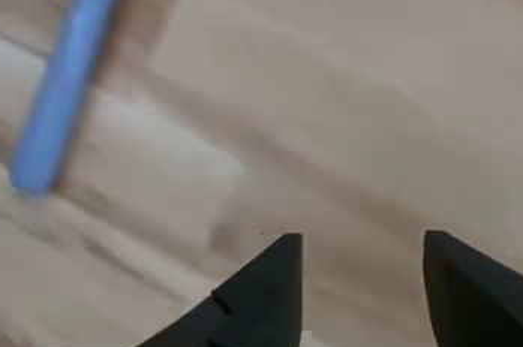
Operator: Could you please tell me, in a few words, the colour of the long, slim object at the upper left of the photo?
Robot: Blue
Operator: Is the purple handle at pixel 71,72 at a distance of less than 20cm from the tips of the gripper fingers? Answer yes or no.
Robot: yes
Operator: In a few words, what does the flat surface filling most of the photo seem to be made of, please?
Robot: Wood
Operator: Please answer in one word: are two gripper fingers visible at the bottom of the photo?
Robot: Yes
